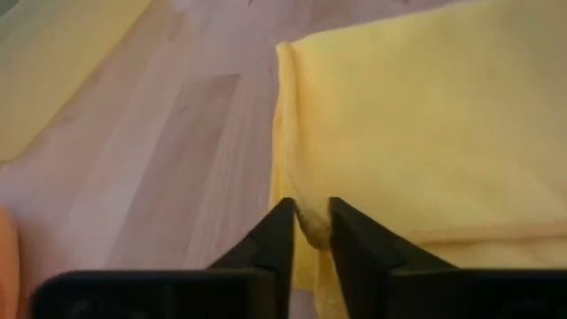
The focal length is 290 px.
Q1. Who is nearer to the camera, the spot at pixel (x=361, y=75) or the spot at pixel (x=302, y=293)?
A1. From the camera's viewpoint, the closer of the spot at pixel (x=361, y=75) and the spot at pixel (x=302, y=293) is the spot at pixel (x=302, y=293).

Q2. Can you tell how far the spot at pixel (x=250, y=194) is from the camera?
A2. As far as I can tell, the spot at pixel (x=250, y=194) is 15.4 centimeters from the camera.

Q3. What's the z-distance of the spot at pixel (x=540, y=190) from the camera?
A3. In this image, the depth of the spot at pixel (x=540, y=190) is roughly 11.0 centimeters.

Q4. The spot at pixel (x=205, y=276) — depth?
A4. The camera sees the spot at pixel (x=205, y=276) at a depth of 3.5 centimeters.

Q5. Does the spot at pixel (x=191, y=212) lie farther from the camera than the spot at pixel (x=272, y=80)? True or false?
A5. False.

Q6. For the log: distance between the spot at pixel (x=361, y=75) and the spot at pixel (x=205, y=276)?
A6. The real-world distance between the spot at pixel (x=361, y=75) and the spot at pixel (x=205, y=276) is approximately 14.9 centimeters.

